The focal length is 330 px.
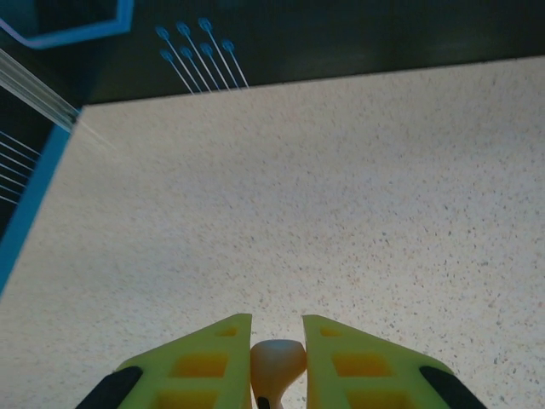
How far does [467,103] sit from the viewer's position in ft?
1.437

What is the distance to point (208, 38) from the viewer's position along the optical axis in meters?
0.494

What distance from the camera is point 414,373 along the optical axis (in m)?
0.060

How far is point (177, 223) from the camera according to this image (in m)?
0.502

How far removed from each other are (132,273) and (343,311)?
0.309 metres

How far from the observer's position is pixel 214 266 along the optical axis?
0.455 meters

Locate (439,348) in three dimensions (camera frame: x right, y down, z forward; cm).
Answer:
(17.1, 14.5, 33.9)

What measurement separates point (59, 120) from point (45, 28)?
0.746 ft

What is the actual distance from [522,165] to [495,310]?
0.572 ft

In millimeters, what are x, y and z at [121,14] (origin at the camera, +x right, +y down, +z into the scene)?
(-221, -281, 479)

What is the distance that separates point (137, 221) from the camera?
527 mm

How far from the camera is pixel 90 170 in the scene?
0.609m

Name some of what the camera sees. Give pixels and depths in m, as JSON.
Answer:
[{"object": "pale pink earbud", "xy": [277, 360], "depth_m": 0.088}]

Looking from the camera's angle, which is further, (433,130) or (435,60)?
(435,60)

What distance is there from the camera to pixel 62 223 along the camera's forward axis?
0.576 metres

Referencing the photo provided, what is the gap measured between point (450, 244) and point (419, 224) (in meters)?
0.039

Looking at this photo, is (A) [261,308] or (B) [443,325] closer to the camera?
(B) [443,325]

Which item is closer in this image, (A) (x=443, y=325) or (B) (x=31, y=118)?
(A) (x=443, y=325)
